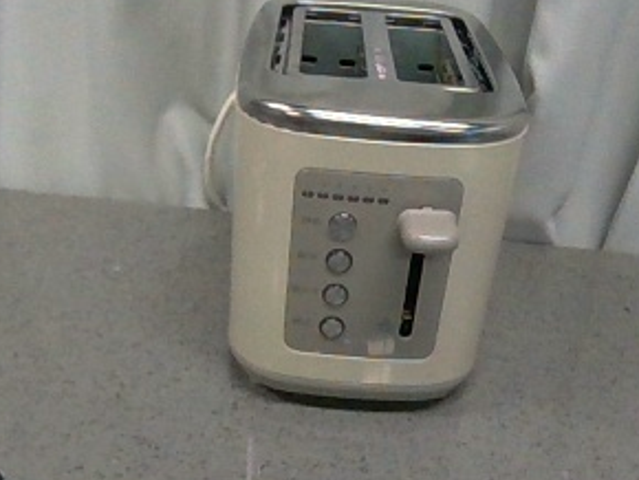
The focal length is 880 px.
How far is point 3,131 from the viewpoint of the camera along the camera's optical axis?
726 mm

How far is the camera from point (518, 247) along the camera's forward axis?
0.734 metres

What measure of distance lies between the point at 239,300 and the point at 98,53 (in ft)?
0.950

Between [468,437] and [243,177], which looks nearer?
[243,177]

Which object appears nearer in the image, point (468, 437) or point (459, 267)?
point (459, 267)

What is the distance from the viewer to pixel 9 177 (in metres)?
0.745

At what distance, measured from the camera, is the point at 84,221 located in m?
0.721

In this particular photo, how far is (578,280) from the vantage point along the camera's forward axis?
2.263 ft

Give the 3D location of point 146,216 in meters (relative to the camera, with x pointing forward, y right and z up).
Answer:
(0.733, -0.144, 0.018)

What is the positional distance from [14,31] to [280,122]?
348 millimetres

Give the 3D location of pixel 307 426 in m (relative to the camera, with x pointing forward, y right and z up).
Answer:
(0.500, -0.007, -0.108)

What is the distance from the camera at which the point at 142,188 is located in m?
0.746

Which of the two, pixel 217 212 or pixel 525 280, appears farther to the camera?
pixel 217 212

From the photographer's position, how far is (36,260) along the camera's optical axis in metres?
0.654

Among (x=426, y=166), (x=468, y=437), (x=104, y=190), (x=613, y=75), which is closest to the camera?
(x=426, y=166)

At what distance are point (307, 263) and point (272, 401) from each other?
0.343 ft

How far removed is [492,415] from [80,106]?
41.4 centimetres

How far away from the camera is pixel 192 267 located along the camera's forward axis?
2.161 ft

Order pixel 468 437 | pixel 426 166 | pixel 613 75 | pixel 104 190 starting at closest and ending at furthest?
pixel 426 166, pixel 468 437, pixel 613 75, pixel 104 190

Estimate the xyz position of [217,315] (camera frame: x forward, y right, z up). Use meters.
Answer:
(0.599, -0.070, -0.052)

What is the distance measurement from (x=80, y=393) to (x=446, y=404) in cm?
22.0

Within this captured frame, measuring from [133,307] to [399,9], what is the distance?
0.875 ft

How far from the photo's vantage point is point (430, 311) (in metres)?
0.475
